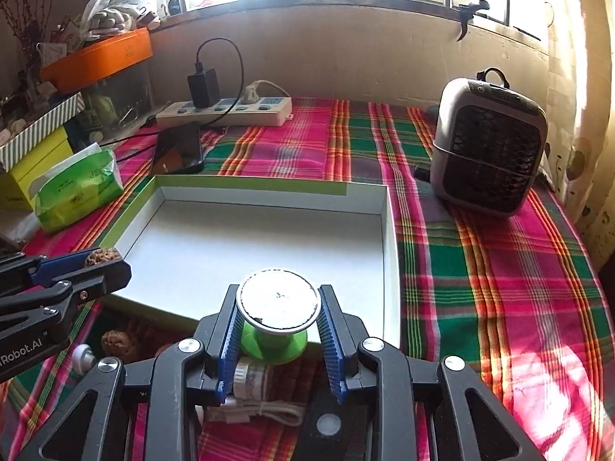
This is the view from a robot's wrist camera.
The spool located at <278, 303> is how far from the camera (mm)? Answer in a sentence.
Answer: The spool located at <278, 303> lies at roughly 102 mm from the camera.
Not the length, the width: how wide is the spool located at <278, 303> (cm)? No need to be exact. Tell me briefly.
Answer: For the spool located at <278, 303>, the width is 3 cm.
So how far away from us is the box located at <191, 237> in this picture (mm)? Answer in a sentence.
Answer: The camera sees the box located at <191, 237> at a depth of 250 mm.
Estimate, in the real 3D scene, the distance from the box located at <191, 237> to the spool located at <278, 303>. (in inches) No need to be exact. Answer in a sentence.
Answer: The estimated distance from the spool located at <278, 303> to the box located at <191, 237> is 7 in.
